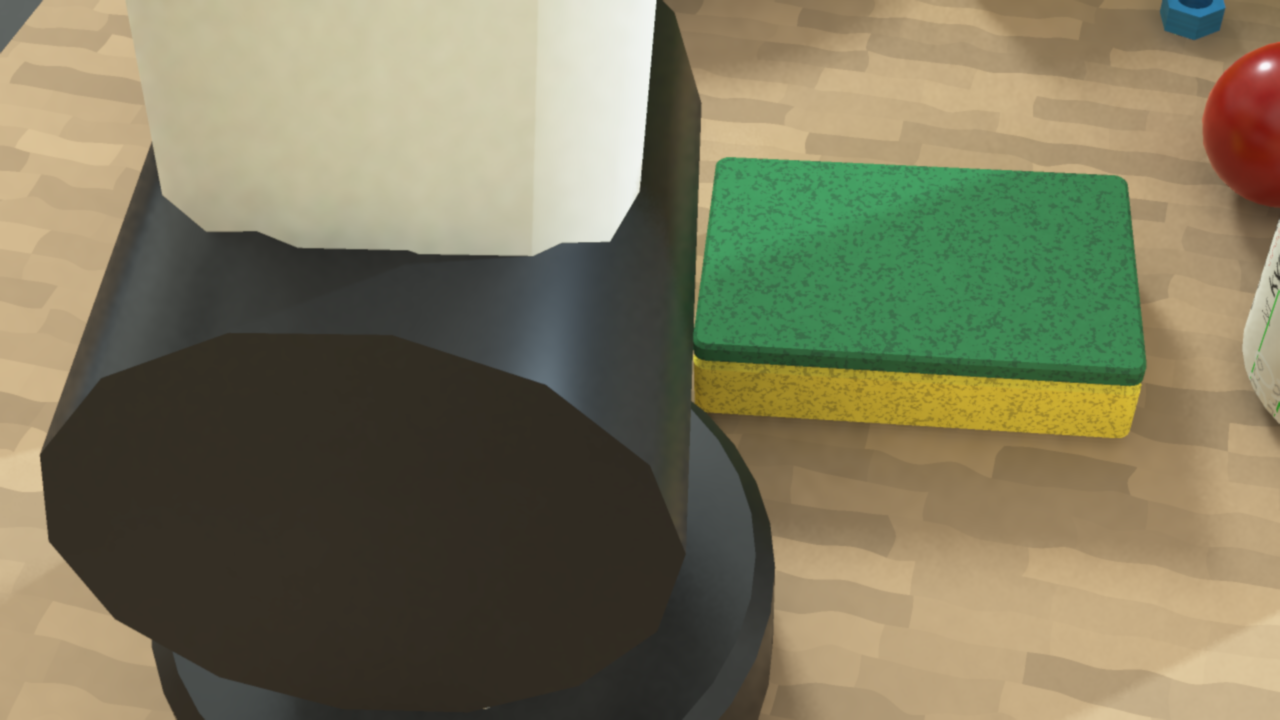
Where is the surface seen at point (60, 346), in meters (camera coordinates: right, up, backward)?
(-0.148, 0.003, -0.442)

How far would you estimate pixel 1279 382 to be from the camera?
1.300 feet

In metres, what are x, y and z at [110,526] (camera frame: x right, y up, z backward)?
(-0.080, -0.025, -0.260)

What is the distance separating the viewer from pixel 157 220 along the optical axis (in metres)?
0.255

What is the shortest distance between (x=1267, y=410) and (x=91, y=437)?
28.2 cm

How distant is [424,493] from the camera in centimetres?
25.1

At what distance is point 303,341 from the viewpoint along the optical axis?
22.7 centimetres

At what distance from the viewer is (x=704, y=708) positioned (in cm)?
32.6

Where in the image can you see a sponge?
[920,297]

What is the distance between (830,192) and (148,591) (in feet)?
0.712

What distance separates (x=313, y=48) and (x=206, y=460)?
0.067 m

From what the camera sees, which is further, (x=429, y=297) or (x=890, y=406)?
(x=890, y=406)

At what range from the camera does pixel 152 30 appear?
0.228 metres

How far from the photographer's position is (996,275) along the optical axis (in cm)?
41.0

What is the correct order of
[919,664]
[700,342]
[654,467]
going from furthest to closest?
[700,342], [919,664], [654,467]

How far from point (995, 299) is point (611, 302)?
175 millimetres

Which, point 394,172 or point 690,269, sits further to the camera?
point 690,269

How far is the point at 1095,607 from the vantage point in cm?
37.7
